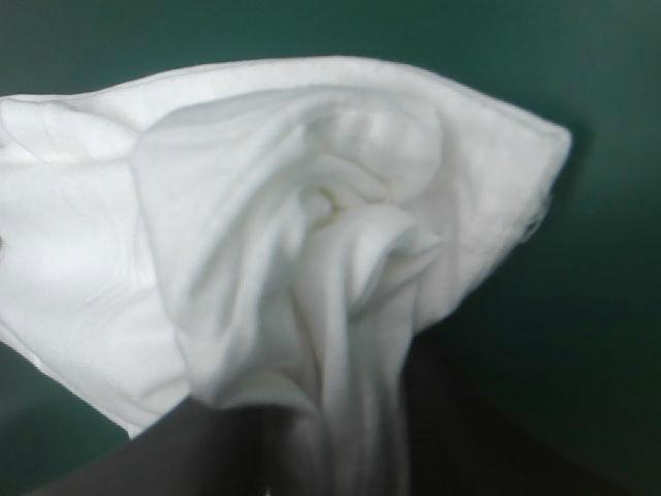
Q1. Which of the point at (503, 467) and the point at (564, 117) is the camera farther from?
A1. The more distant is the point at (564, 117).

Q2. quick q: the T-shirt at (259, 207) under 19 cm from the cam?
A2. Yes.

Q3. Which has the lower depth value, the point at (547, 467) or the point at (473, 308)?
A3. Should be the point at (547, 467).

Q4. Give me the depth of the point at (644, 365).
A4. Roughly 8.9 cm.

